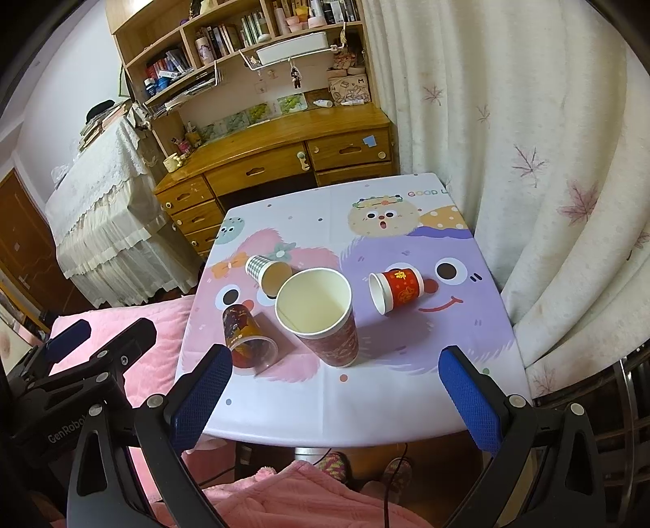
Seen from the camera, the wooden desk at x=284, y=142 lies at a depth of 0.948 meters.
The distance from the camera to the surface at x=471, y=143 is 0.441 meters.
Weighing the surface at x=288, y=120 against the grey checked cup at x=266, y=269 for camera distance, the nearer is the grey checked cup at x=266, y=269.
The depth of the small red cup at x=396, y=288 is 0.405 meters.
